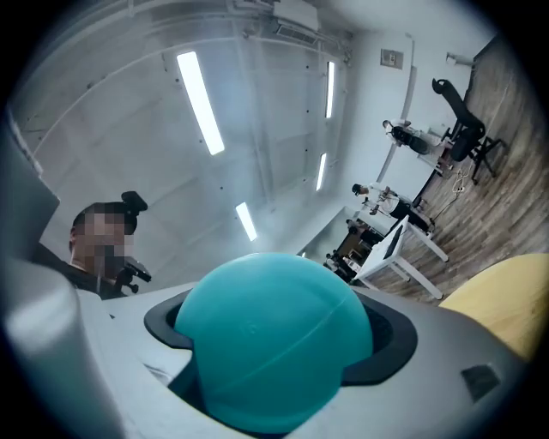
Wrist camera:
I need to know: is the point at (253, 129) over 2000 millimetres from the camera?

yes

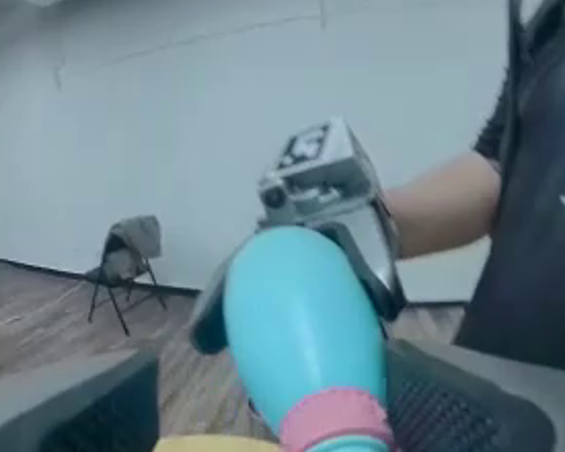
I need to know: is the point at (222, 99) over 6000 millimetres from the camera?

no

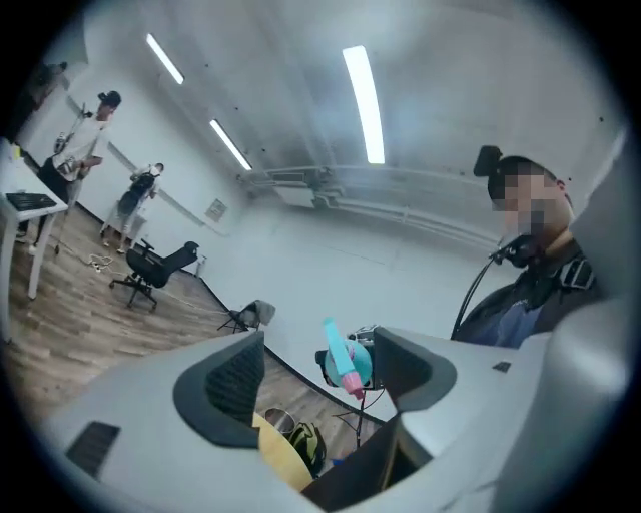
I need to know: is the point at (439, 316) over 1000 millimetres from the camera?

yes

